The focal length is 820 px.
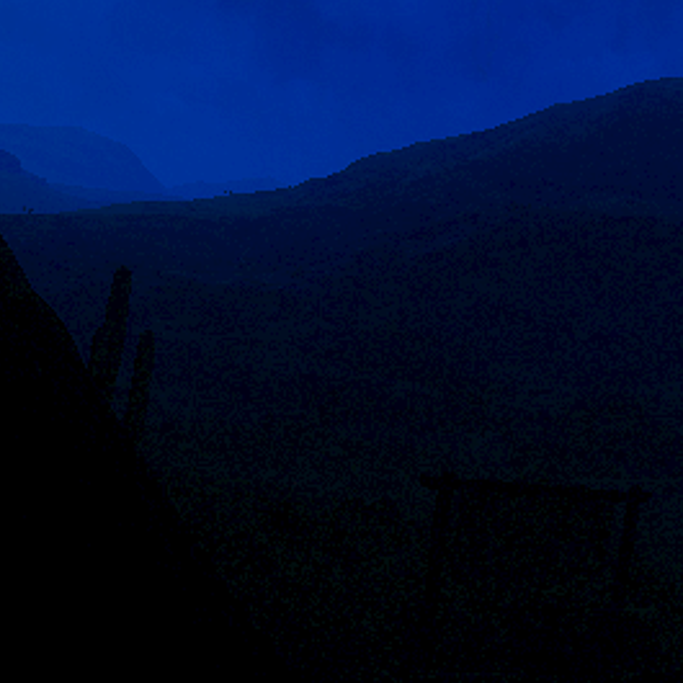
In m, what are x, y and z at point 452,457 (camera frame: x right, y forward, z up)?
(3.30, 24.33, -3.43)

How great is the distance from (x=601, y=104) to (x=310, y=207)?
2252 cm

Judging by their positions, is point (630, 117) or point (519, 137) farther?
point (519, 137)

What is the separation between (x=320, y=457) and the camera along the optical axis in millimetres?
22396

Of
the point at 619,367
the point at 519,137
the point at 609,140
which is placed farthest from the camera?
the point at 519,137

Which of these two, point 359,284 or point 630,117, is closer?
point 359,284

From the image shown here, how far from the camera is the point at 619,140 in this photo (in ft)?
159

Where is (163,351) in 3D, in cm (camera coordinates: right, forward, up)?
(-687, 3277, -38)

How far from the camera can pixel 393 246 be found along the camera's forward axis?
40.8 metres

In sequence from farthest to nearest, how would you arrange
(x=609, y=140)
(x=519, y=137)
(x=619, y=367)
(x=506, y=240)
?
1. (x=519, y=137)
2. (x=609, y=140)
3. (x=506, y=240)
4. (x=619, y=367)

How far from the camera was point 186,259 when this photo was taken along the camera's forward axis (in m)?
45.8

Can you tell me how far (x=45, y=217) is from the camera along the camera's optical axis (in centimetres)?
5088

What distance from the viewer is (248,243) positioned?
4826 centimetres

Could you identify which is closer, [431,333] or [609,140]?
[431,333]

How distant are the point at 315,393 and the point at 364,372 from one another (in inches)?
103

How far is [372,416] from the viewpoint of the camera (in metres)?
26.9

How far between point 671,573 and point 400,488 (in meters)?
6.58

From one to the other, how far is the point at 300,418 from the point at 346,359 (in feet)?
16.4

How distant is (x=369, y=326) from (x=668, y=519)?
14.6 metres

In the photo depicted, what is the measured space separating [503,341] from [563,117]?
100 feet

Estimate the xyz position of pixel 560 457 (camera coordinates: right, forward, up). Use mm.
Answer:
(6666, 24699, -3520)

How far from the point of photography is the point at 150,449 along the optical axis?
66.7ft

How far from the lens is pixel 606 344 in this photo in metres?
32.7
